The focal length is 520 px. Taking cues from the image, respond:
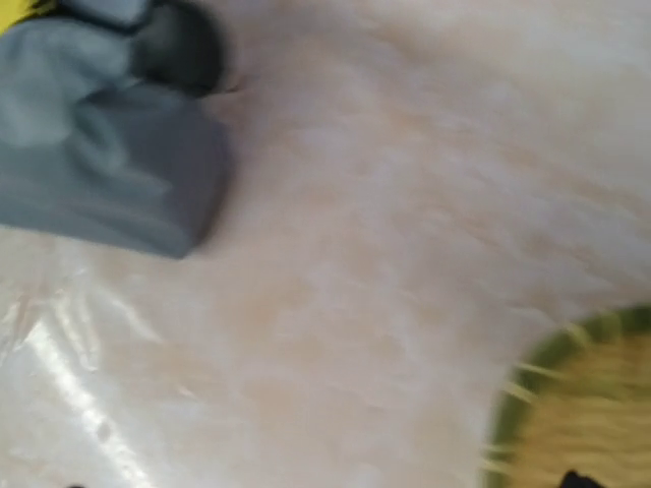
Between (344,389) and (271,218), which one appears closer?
(344,389)

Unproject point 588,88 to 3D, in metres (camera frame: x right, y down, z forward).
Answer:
(0.125, -0.073, 0.222)

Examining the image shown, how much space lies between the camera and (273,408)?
0.219 metres

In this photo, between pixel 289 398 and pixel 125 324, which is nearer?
pixel 289 398

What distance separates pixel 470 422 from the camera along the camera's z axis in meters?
0.203

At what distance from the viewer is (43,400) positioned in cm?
24.1

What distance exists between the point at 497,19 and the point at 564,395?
177 mm

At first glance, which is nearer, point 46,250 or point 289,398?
point 289,398

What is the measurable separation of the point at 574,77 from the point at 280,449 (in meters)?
0.216

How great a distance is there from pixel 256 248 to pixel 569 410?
14.8 centimetres

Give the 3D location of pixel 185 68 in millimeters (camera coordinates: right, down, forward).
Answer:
(-43, -57, 159)

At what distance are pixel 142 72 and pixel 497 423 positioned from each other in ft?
0.558

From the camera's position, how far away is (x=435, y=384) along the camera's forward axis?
20.9 cm

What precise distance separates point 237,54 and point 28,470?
0.794ft

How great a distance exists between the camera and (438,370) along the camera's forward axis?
0.210 meters

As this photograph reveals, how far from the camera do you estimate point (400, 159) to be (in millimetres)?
232

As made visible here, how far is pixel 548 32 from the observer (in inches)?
9.09

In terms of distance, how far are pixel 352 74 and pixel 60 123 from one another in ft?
0.450

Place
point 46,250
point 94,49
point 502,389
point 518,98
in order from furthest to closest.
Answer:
point 46,250 > point 518,98 > point 502,389 > point 94,49

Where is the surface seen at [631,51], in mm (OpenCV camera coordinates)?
(151, -94, 221)

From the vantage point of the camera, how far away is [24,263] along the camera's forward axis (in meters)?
0.259

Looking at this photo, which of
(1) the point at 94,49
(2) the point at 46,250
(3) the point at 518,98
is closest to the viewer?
(1) the point at 94,49

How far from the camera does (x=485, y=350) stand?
208 mm
